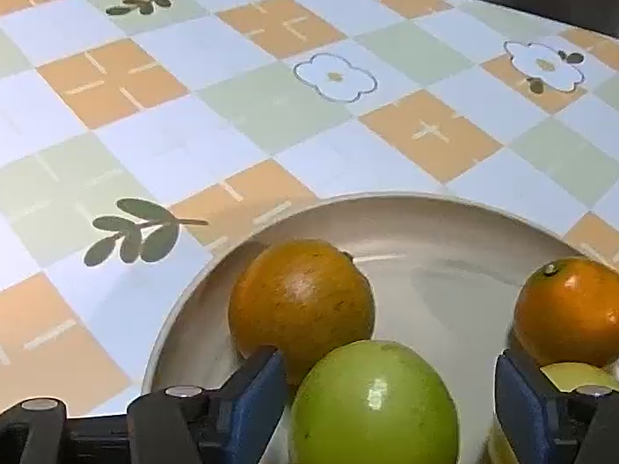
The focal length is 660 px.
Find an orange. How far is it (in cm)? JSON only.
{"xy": [301, 298], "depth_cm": 17.8}
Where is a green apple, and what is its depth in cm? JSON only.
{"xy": [372, 429], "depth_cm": 15.0}
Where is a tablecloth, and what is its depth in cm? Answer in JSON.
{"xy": [93, 103], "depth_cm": 27.3}
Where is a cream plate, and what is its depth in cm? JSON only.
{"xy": [453, 217], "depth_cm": 25.2}
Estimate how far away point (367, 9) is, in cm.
40.3
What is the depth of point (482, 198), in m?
0.304
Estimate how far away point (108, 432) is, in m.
0.098
